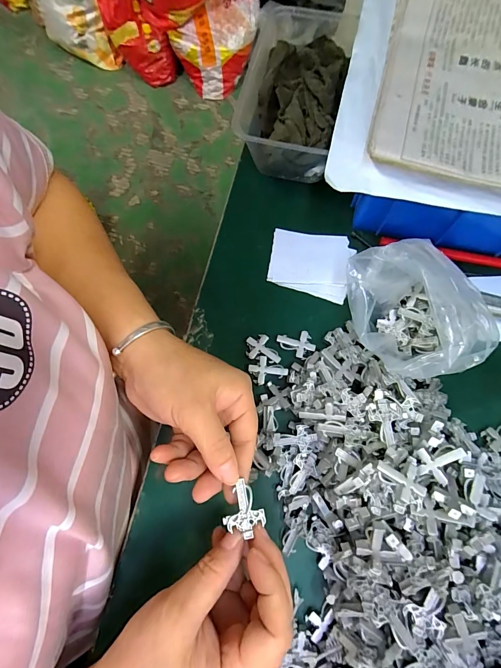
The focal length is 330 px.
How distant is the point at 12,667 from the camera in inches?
6.02

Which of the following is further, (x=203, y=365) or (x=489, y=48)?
(x=489, y=48)

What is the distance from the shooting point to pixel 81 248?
24.5 cm

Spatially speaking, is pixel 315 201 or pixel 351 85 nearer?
pixel 351 85

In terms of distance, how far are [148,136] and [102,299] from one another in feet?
4.50

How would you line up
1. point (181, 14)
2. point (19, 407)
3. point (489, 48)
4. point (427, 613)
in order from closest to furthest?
point (19, 407), point (427, 613), point (489, 48), point (181, 14)

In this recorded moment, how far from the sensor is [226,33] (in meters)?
1.25

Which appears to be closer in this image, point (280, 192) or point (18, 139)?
point (18, 139)

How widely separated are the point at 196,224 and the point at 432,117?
1.00 meters

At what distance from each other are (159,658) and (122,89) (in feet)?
6.02

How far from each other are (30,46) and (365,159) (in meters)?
2.17

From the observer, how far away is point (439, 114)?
0.812 ft

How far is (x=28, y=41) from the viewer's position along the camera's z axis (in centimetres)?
165.5

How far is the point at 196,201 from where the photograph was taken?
1.22 meters

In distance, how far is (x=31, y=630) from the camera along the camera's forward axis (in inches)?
6.45

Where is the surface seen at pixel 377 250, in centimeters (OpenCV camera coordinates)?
(9.3, -6.1, 25.0)

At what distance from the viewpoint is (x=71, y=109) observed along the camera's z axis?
141.3 centimetres

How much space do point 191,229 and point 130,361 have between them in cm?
102.4

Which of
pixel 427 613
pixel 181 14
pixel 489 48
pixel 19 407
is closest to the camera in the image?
pixel 19 407

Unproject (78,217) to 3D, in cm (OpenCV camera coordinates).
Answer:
(-13.3, -8.9, 25.8)

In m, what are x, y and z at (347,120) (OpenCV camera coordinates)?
(0.073, -0.161, 0.260)

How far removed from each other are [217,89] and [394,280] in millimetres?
1416

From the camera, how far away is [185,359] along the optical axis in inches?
8.48
